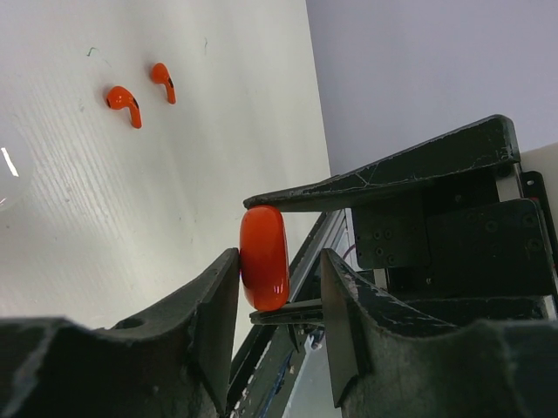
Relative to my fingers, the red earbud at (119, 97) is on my left.
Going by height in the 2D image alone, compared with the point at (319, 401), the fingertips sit higher.
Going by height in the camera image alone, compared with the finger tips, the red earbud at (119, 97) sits higher.
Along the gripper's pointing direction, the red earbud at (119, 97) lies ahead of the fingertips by 0.118 m.
